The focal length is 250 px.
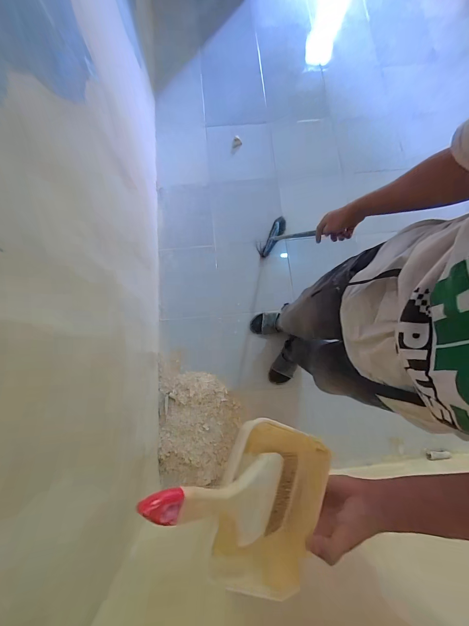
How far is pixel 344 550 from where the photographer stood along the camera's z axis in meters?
0.290

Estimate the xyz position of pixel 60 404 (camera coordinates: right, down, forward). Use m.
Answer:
(-0.635, 0.332, 0.919)

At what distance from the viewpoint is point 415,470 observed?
3.840ft

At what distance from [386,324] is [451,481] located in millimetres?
217

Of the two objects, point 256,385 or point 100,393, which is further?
point 256,385

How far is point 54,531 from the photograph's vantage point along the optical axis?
695mm

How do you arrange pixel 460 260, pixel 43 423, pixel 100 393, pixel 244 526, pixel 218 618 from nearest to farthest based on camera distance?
1. pixel 460 260
2. pixel 244 526
3. pixel 218 618
4. pixel 43 423
5. pixel 100 393

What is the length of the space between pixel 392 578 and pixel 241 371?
814 millimetres

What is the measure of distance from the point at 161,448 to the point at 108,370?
17.00 inches

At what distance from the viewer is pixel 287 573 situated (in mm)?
278

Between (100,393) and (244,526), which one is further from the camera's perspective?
(100,393)

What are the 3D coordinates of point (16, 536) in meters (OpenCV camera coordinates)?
(-0.559, 0.573, 0.647)

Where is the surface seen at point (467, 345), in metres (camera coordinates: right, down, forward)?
(0.241, 0.033, 0.261)

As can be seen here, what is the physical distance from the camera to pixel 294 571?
28.0cm

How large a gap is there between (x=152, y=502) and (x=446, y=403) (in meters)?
0.316

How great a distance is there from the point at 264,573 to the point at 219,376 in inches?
38.86

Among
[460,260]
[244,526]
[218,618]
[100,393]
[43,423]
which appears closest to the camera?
[460,260]

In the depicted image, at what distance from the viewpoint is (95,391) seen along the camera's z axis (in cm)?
101.0

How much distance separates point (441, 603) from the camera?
1.771ft

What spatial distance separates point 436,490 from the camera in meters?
0.327

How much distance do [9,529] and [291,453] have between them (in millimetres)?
812

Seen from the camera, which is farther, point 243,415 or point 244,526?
point 243,415

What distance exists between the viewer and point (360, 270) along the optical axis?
0.472m
